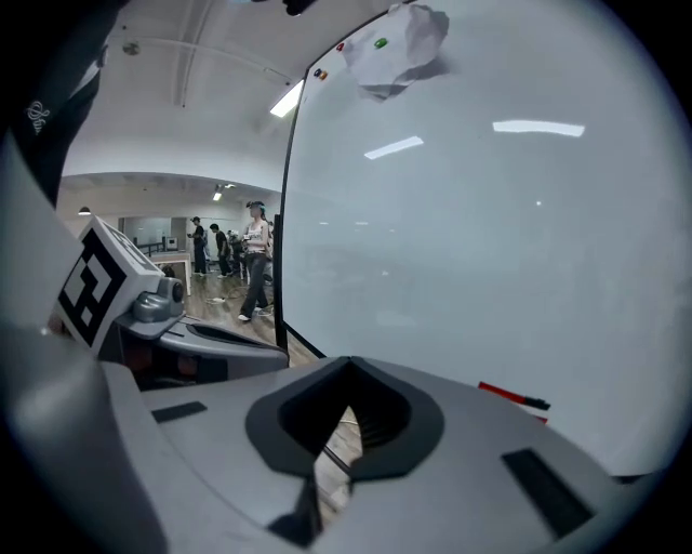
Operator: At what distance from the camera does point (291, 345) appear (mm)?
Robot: 1651 mm.
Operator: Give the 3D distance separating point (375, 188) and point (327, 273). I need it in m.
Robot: 0.168 m.
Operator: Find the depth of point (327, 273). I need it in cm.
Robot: 30.4 cm.
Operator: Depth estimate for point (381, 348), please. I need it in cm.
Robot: 23.3 cm.
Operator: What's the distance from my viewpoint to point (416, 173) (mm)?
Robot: 171 mm.
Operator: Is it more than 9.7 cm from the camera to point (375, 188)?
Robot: Yep.
